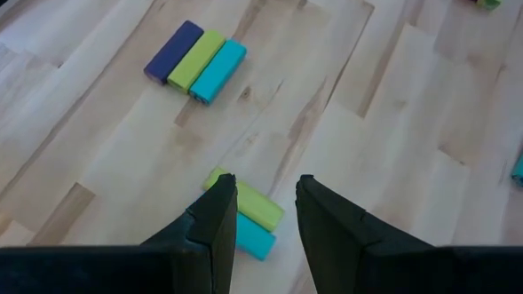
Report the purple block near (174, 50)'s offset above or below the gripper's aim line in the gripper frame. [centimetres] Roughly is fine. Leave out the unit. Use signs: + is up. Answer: 4
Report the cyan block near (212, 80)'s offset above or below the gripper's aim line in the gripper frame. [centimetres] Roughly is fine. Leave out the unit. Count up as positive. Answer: 1
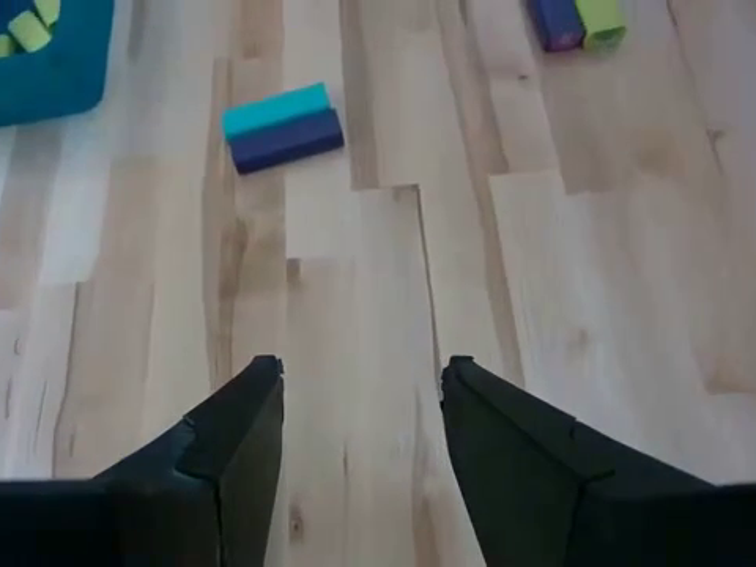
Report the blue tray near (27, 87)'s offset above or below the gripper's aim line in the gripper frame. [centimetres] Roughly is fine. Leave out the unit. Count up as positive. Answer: 7
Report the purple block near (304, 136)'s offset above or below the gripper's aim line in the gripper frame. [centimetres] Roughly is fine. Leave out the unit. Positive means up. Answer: 3
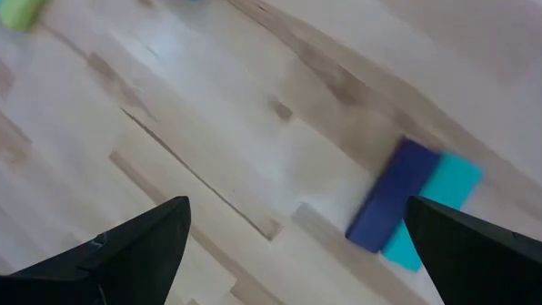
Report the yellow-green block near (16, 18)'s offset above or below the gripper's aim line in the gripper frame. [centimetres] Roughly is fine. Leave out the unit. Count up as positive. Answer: 8
